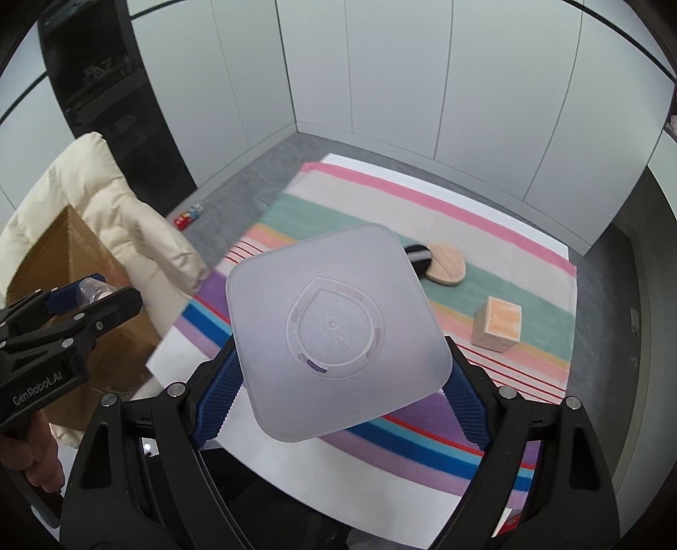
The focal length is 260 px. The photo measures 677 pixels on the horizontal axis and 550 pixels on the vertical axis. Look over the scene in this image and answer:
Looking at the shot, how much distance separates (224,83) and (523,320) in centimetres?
139.5

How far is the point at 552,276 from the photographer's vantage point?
0.331 meters

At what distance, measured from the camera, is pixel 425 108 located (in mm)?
935

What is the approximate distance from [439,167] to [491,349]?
1.067m

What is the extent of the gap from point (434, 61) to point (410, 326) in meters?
1.100

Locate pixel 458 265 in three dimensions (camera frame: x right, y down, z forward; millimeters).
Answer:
(167, -1, 338)

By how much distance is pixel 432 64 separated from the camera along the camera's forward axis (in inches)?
29.58

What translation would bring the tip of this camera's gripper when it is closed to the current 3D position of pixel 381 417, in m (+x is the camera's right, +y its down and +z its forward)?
(0.047, 0.133, 0.126)

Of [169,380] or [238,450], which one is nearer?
[238,450]

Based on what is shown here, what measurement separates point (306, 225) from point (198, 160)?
1.009 m

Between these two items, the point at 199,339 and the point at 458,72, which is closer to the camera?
the point at 199,339

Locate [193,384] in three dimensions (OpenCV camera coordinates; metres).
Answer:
(-0.051, 0.041, 0.075)

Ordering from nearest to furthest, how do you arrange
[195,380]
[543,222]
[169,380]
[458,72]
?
1. [195,380]
2. [169,380]
3. [458,72]
4. [543,222]

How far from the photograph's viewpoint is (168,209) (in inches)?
41.35

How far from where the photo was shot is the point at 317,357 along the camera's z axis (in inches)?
3.67

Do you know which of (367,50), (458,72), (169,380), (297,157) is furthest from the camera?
(297,157)

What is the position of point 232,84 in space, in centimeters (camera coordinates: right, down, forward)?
(-52.0, -88.4, 96.2)

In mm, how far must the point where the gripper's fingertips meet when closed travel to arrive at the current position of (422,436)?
210

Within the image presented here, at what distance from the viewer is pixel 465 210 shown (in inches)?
16.51

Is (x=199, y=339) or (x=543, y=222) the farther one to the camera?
(x=543, y=222)

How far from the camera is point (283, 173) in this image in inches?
49.50

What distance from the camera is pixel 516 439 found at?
4.7 cm

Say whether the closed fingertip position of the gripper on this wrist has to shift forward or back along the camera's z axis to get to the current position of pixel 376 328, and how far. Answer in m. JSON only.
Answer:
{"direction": "back", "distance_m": 0.032}

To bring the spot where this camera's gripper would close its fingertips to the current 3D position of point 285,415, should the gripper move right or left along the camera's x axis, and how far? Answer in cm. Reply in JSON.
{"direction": "left", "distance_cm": 2.1}

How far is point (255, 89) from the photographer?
1088 millimetres

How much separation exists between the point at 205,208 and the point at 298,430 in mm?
1318

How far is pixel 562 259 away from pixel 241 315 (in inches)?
20.20
